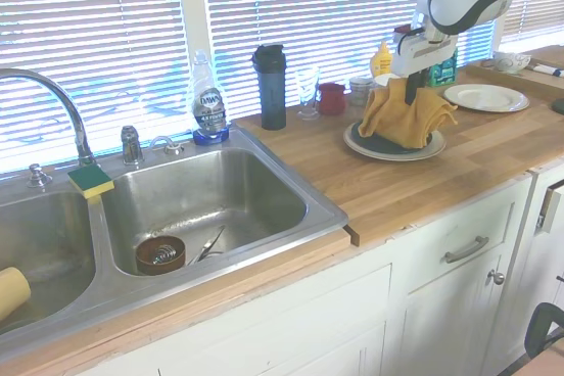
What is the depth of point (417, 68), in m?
0.887
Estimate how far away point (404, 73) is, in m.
0.860
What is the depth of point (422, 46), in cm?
85.4
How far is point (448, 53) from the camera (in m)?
0.940
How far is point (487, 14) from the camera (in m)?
0.718
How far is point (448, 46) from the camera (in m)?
0.924
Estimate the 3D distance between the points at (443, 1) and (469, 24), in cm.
5.9
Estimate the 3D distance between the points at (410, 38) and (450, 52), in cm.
16.4
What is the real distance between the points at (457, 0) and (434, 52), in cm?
22.4
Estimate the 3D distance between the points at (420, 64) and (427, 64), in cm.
3.0
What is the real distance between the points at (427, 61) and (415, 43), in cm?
8.5
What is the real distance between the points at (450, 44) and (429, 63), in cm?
7.3
